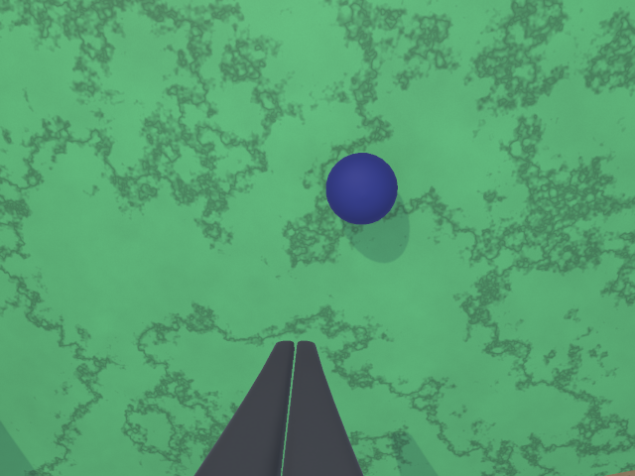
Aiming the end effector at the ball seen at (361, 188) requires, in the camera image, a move up.
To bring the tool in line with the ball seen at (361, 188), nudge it right.
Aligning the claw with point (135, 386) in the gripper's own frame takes 0.133 m to the left and 0.122 m down.
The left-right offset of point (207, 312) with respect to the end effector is 0.073 m to the left.
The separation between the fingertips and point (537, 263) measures 0.208 m.
